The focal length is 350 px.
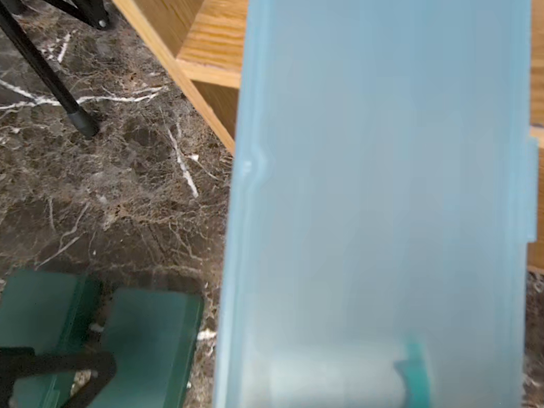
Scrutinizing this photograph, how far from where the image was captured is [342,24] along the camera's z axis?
0.292 ft

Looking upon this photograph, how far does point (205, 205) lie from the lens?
14.33 inches

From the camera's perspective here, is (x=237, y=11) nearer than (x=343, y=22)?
No

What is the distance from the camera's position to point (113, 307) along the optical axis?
324 mm

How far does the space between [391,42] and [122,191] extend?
0.36 metres

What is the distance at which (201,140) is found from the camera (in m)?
0.40

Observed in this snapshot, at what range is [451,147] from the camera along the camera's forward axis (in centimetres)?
7.5

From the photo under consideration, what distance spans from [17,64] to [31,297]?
30.2 centimetres

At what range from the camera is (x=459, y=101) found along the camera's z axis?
0.251 feet

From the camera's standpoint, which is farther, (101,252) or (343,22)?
(101,252)

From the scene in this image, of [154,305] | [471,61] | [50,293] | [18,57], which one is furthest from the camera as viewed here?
[18,57]

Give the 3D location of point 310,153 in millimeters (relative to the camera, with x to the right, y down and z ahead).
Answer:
(10, -11, 84)

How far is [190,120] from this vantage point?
1.341 ft

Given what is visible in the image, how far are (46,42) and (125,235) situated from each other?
281mm

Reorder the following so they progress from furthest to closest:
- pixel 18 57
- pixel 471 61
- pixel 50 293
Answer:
1. pixel 18 57
2. pixel 50 293
3. pixel 471 61

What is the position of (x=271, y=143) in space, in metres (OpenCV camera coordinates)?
(0.001, -0.013, 0.087)

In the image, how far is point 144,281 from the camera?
356 millimetres

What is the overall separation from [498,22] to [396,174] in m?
0.04

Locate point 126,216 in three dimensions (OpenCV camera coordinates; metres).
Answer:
(-0.137, 0.015, 0.391)

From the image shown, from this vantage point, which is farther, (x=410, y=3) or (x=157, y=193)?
(x=157, y=193)

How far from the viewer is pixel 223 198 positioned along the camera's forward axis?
1.184 ft

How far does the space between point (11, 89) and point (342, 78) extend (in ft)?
1.76

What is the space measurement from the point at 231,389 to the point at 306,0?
87mm
